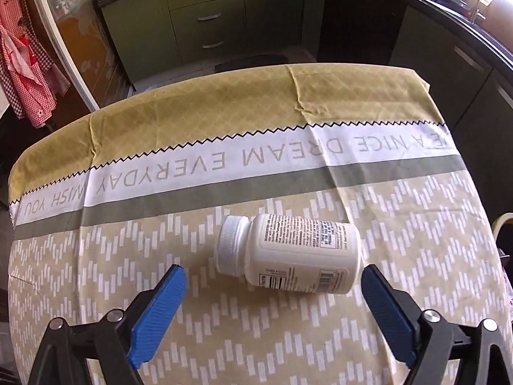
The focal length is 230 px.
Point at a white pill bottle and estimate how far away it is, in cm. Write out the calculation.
Location: (291, 253)
Edge pixels: (216, 244), (362, 262)
Size in pixels = sqrt((362 - 216)^2 + (262 - 244)^2) = 147 px
Real size: about 8.3 cm
Depth = focal length * real size / size in pixels = 230 * 8.3 / 147 = 13.0 cm
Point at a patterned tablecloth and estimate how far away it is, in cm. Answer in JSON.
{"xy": [237, 356], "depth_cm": 13.5}
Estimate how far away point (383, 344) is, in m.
0.137
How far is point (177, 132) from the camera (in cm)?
21.6
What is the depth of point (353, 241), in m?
0.126
